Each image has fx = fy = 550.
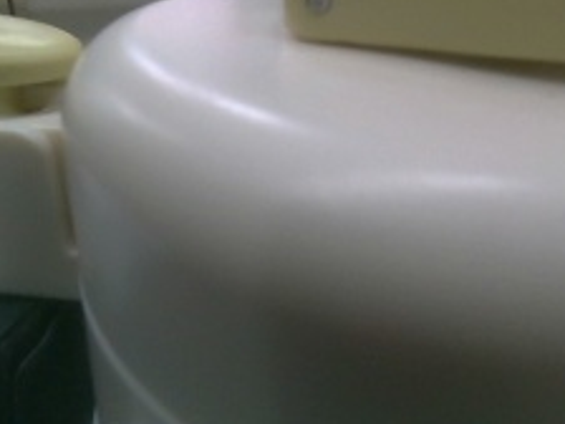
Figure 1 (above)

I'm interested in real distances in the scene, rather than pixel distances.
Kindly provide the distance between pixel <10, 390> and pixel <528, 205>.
0.058 m
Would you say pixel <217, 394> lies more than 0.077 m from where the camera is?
No
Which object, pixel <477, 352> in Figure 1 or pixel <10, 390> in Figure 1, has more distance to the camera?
Pixel <10, 390> in Figure 1
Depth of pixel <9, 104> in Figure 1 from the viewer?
0.068 m
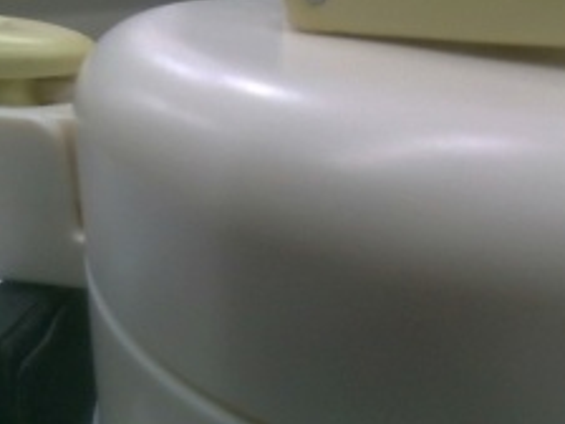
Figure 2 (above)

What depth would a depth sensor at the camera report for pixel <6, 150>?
0.071 m
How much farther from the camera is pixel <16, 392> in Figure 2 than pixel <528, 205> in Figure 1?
0.025 m
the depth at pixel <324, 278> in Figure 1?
0.043 m
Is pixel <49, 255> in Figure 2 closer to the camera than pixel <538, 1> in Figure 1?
No
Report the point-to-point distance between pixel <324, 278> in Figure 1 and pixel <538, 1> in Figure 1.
0.035 m
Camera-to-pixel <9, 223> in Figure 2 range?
0.074 m
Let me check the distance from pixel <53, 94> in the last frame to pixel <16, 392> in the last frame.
0.037 m
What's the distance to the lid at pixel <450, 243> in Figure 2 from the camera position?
0.042 m
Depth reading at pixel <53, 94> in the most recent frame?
0.073 m
